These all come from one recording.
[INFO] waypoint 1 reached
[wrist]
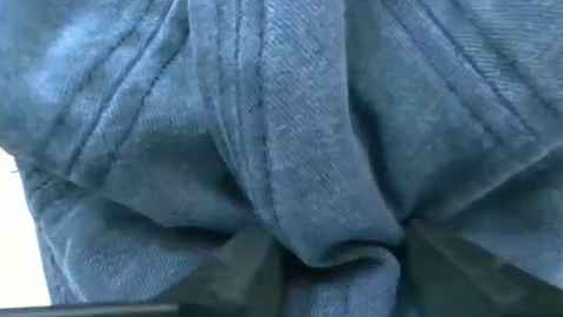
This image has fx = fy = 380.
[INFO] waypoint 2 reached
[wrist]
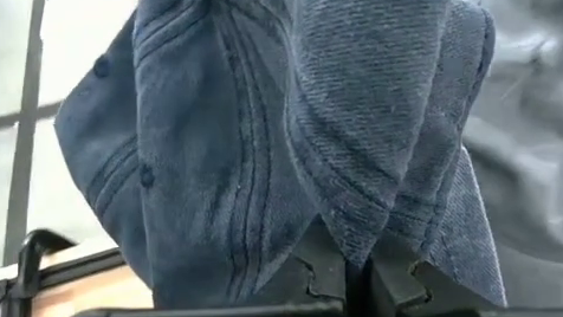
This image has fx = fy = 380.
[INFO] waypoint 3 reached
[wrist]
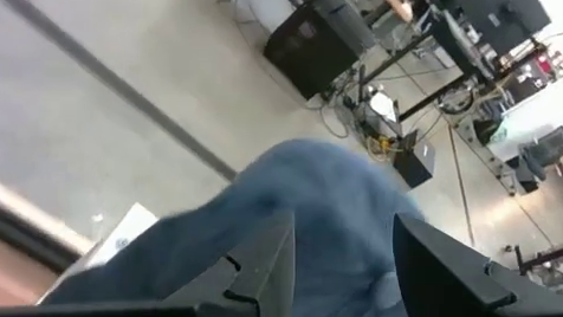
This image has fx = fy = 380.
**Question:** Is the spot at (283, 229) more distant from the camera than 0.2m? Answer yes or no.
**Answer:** No.

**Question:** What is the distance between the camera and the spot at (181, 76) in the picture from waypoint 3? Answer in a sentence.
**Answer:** The spot at (181, 76) in the picture from waypoint 3 sits about 1.566m away.

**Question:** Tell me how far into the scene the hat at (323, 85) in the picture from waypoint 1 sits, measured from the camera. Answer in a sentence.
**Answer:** That's 0.080m.

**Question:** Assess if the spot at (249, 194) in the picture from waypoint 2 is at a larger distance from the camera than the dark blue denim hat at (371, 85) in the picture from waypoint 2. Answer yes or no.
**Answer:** Yes.

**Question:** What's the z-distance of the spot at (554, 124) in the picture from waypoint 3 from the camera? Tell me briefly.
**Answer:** Around 3.325m.

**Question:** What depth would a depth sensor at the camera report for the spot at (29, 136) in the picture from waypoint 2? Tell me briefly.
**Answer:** 1.640m, roughly.

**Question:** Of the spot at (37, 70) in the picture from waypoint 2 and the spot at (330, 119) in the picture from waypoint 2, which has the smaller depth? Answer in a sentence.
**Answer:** The closer one is the spot at (330, 119) in the picture from waypoint 2.

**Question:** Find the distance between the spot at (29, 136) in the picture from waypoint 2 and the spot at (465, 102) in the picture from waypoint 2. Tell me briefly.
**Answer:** About 1.883m.

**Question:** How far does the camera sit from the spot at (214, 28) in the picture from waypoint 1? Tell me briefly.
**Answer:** Close to 0.083m.

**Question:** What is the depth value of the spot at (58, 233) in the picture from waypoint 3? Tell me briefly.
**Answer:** 0.339m, roughly.

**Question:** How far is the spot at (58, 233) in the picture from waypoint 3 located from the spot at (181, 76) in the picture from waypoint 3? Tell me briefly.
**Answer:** About 1.304m, straight-line.

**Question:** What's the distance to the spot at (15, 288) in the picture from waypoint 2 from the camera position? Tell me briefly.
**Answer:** Depth: 0.461m.

